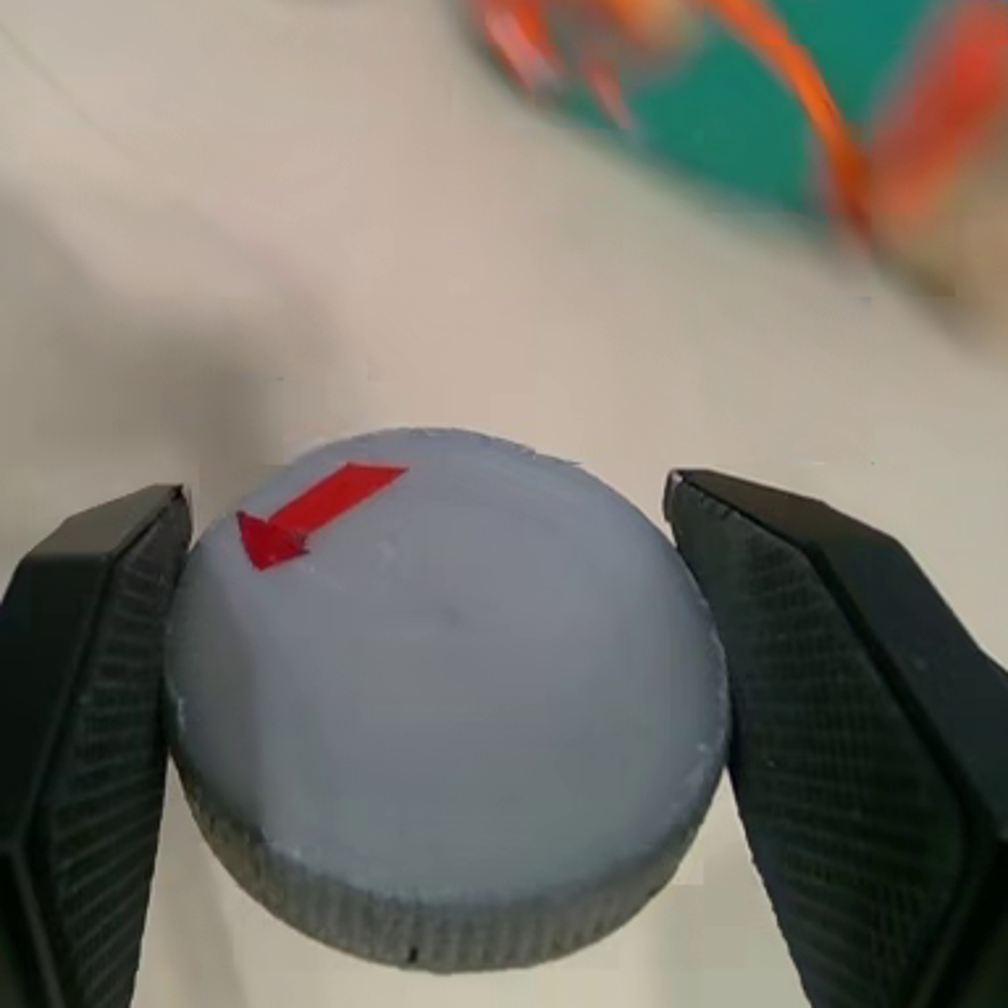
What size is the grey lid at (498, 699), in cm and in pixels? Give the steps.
Real size ≈ 4.5 cm
Edge pixels: (171, 699), (725, 699)
Apparent size = 725 - 171 = 554 px
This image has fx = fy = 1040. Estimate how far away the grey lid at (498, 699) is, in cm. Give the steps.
Distance from the camera = focal length × real size / apparent size = 1040 × 4.5 / 554 = 8.4 cm
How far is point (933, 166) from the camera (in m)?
0.45
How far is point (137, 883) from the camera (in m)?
0.08
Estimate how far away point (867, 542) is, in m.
0.08
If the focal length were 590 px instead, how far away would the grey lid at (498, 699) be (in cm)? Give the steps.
Distance from the camera = focal length × real size / apparent size = 590 × 4.5 / 554 = 4.8 cm
